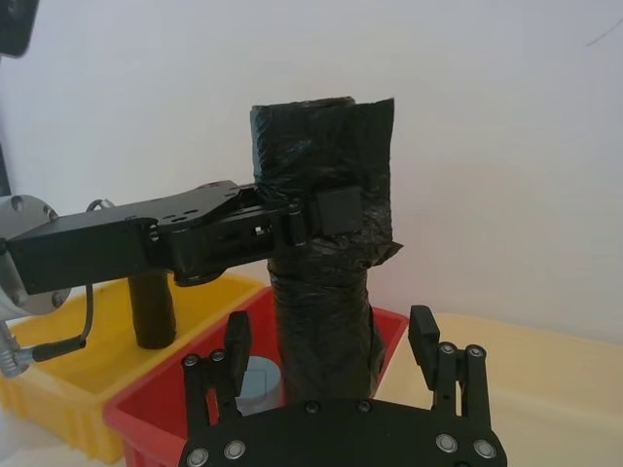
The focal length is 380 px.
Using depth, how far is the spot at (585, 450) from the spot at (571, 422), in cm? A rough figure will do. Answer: Approximately 3 cm
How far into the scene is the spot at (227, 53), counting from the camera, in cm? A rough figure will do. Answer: Approximately 46 cm
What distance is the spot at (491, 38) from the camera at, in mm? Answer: Approximately 337 mm
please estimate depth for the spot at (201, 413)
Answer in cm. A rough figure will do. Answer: Approximately 13 cm
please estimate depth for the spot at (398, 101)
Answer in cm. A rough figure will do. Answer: Approximately 39 cm
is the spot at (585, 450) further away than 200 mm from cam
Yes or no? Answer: Yes
